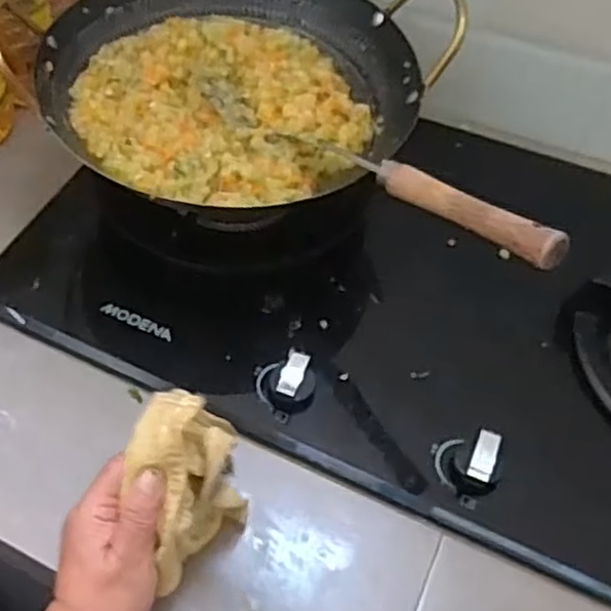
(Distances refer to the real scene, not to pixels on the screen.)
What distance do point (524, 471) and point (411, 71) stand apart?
33.8 cm

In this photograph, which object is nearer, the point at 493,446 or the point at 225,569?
the point at 225,569

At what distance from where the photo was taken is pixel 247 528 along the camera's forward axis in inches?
19.58

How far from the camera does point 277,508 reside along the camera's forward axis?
20.14 inches

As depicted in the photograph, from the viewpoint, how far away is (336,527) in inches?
20.32

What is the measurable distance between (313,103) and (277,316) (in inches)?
7.08

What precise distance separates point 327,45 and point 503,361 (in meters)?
0.324

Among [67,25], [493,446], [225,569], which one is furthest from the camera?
[67,25]

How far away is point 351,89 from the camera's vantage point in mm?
673

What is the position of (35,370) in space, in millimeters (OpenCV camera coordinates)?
(-224, 54, 578)

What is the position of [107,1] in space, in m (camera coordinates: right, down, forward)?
(-0.181, -0.275, 0.650)

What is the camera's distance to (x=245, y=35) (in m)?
0.661

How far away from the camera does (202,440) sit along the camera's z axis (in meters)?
0.425

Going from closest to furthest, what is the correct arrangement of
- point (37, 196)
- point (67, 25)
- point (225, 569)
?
point (225, 569) < point (67, 25) < point (37, 196)

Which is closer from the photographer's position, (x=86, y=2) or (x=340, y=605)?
(x=340, y=605)

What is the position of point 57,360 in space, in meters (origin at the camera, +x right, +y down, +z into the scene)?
(-0.208, 0.046, 0.587)

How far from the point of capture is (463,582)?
1.659 ft

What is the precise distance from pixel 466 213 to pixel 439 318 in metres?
0.169

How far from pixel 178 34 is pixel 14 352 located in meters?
0.322

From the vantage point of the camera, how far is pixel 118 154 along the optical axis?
0.577 m

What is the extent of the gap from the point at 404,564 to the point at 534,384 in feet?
0.645

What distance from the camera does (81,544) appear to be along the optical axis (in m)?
0.401
